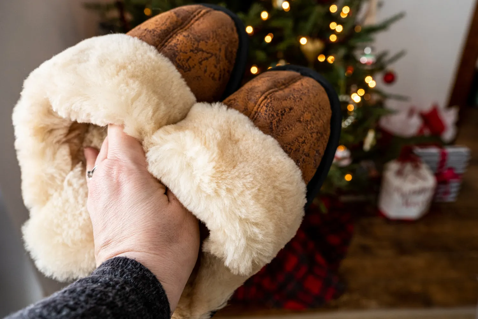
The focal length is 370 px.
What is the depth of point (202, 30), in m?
0.333
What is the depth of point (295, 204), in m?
0.278
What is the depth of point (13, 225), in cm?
33.5
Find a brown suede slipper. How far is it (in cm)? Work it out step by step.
Location: (295, 117)
Edge pixels: (263, 73), (329, 168)
Span in the image = sqrt((329 - 263)**2 + (168 - 73)**2) = 116 px
Physical span ~ 10.0 cm
Distance = focal length * physical span / span in the image = 370 * 10.0 / 116 = 31.9 cm
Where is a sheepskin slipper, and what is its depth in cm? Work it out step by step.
Location: (200, 47)
Edge pixels: (155, 16), (241, 76)
Span in the image = sqrt((241 - 155)**2 + (76 - 16)**2) = 105 px
Physical span ~ 9.5 cm
Distance = focal length * physical span / span in the image = 370 * 9.5 / 105 = 33.5 cm
